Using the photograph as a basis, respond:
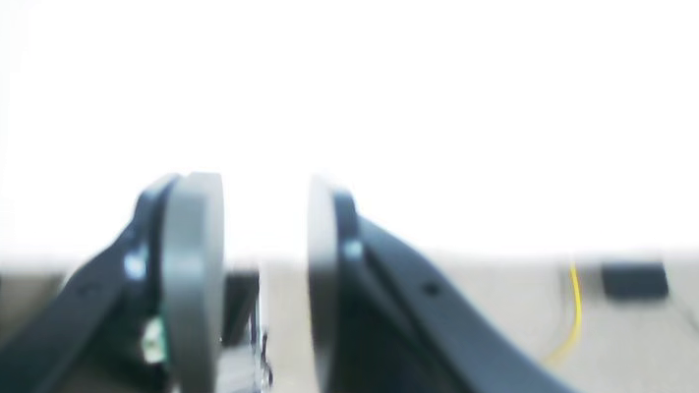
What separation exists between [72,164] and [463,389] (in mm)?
184

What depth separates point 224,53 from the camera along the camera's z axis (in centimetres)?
20.5

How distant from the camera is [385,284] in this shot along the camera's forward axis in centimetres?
8.2

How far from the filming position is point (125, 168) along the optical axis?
0.645 feet

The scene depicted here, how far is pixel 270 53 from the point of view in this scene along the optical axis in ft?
0.670

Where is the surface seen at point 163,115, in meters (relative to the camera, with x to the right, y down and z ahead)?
(-0.071, -0.031, 0.201)

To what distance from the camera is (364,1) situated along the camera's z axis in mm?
207

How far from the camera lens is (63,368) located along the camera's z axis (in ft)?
0.197

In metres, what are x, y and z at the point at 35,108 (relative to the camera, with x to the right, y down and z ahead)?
(-0.126, -0.036, 0.203)

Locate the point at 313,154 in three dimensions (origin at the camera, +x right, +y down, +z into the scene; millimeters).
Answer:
(-14, -15, 197)

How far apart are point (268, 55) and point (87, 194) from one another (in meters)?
0.087

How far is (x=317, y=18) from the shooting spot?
20.6 centimetres

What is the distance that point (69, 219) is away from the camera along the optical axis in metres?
0.193

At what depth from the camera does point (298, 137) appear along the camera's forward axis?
7.78 inches
